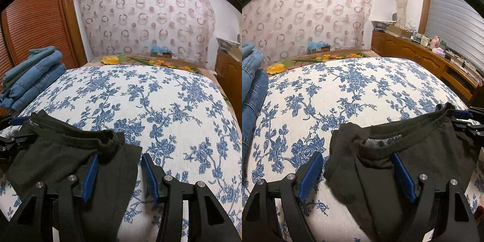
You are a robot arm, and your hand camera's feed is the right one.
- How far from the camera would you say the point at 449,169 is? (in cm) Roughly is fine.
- 10 cm
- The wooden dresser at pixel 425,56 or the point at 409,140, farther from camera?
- the wooden dresser at pixel 425,56
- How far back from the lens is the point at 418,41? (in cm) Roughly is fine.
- 128 cm
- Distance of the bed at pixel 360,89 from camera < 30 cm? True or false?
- true
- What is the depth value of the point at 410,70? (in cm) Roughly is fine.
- 33 cm
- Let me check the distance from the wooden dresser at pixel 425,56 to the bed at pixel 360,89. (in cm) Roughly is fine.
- 135 cm
